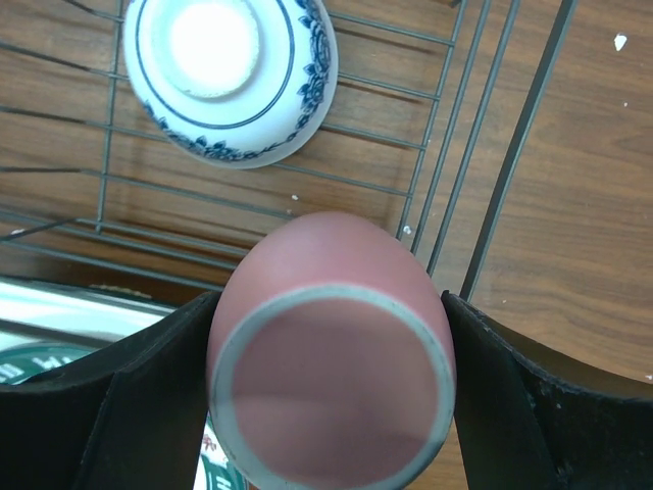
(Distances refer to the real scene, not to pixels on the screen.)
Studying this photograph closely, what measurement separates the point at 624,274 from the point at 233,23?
12.24 inches

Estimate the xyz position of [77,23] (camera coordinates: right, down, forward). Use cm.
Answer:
(-16.1, -14.2, 24.7)

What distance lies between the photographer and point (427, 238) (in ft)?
0.942

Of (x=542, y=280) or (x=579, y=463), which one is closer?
(x=579, y=463)

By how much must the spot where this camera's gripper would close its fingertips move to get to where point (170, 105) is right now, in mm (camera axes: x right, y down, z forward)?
(-79, -89, 46)

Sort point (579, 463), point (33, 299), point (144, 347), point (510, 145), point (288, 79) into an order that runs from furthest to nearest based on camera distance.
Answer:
point (510, 145)
point (33, 299)
point (288, 79)
point (144, 347)
point (579, 463)

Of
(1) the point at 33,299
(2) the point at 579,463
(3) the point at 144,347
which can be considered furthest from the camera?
(1) the point at 33,299

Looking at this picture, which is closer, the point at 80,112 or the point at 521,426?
the point at 521,426

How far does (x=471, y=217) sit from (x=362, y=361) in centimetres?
20.5

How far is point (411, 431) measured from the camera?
0.108 m

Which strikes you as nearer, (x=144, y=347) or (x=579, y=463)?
(x=579, y=463)

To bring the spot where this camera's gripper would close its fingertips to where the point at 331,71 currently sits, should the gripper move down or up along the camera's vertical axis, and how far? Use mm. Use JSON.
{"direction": "up", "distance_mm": 116}

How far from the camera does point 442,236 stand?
0.226 metres

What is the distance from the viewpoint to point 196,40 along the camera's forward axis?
0.583 feet

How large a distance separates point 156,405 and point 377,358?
0.180 feet

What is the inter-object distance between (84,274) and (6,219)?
6.3cm

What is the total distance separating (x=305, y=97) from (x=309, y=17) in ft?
0.121

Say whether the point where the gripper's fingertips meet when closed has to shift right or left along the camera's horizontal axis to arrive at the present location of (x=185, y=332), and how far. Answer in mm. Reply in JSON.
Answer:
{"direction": "left", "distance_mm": 39}

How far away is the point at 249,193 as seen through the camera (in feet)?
0.908

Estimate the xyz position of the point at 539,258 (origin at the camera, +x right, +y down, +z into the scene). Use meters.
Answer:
(0.150, 0.005, 0.292)

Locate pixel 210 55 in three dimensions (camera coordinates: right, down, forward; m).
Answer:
(-0.056, -0.088, 0.179)

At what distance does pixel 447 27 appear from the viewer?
250 millimetres

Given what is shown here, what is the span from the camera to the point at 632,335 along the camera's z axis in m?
0.310

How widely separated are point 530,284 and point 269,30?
244 millimetres

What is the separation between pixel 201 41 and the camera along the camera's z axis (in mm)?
178

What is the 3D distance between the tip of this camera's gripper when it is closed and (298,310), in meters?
0.046

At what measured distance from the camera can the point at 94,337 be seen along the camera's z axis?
8.92 inches
